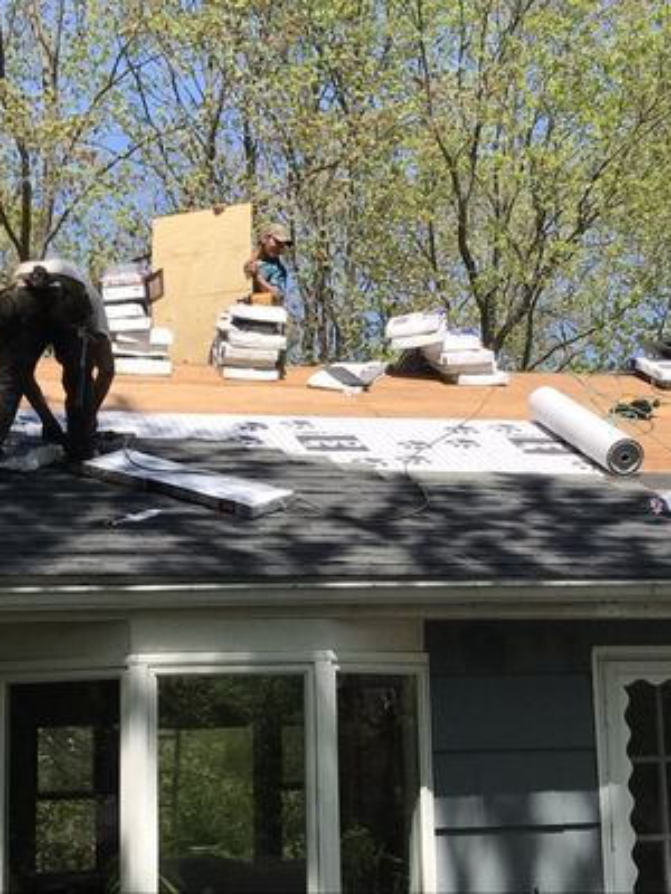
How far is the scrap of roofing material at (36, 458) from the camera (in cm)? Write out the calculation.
Endpoints: (0, 465), (64, 453)
Actual size ≈ 31.4 cm
Size in pixels = √((64 - 0)² + (465 - 453)²) = 65 px
Focal length ≈ 1330 px
Distance from the camera = focal length · actual size / size in pixels = 1330 · 31.4 / 65 = 642.5 cm
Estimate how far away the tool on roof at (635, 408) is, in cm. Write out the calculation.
Endpoints: (610, 409), (659, 408)
Actual size ≈ 32.0 cm
Size in pixels = √((659 - 610)² + (409 - 408)²) = 49 px
Distance from the camera = focal length · actual size / size in pixels = 1330 · 32.0 / 49 = 868.6 cm
